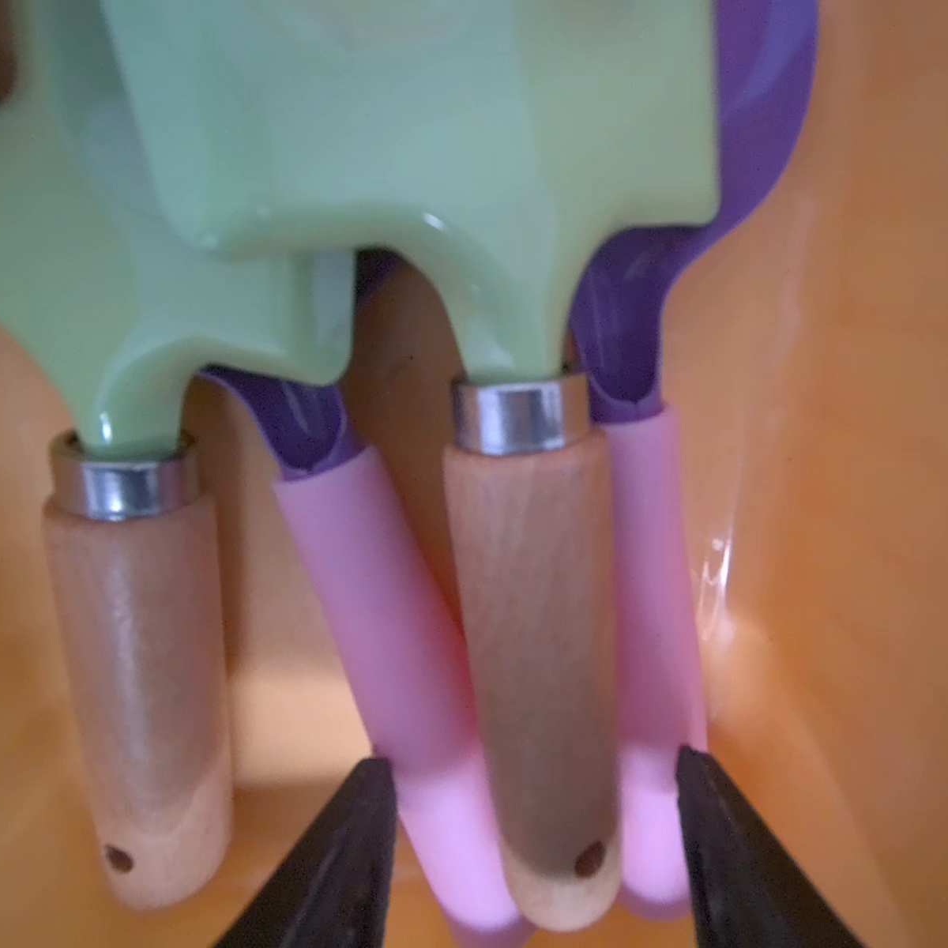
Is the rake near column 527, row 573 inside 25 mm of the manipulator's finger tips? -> no
